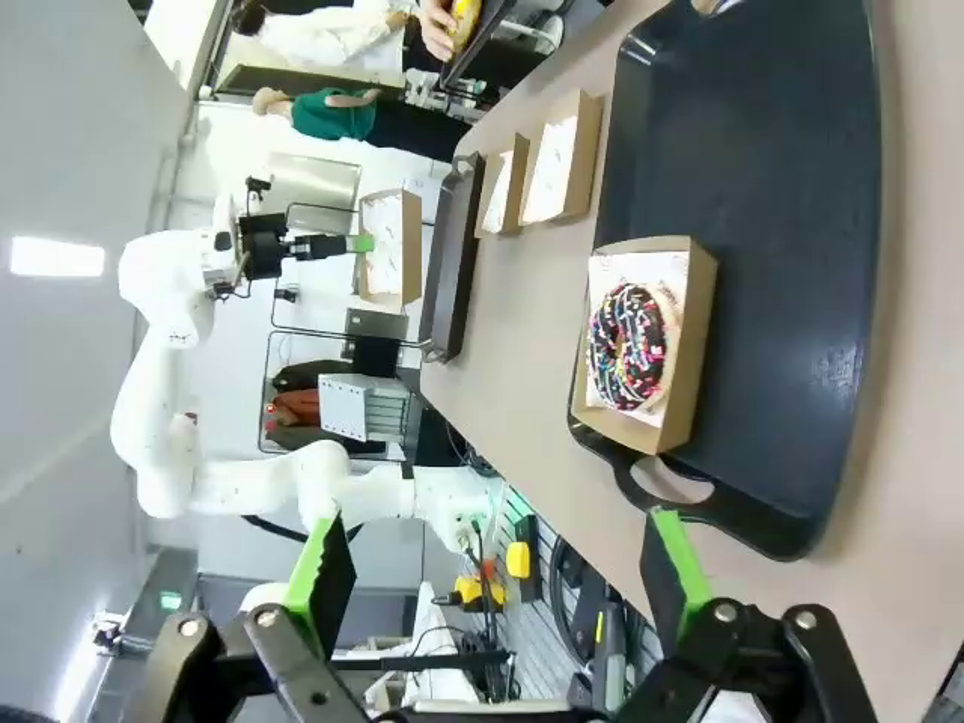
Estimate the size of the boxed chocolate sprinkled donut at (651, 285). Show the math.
Physical size ~ 15.1 cm
Opposite edges: (629, 446), (656, 236)
Size in the image = sqrt((656 - 629)**2 + (446 - 236)**2) = 212 px
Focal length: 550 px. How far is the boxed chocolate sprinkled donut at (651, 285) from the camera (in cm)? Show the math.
Depth = focal length * physical size / size in the image = 550 * 15.1 / 212 = 39.2 cm
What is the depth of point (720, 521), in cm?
29.1
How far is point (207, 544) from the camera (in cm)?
446.0
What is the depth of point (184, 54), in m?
3.660
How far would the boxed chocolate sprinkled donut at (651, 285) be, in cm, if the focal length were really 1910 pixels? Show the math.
Depth = focal length * physical size / size in the image = 1910 * 15.1 / 212 = 136.0 cm
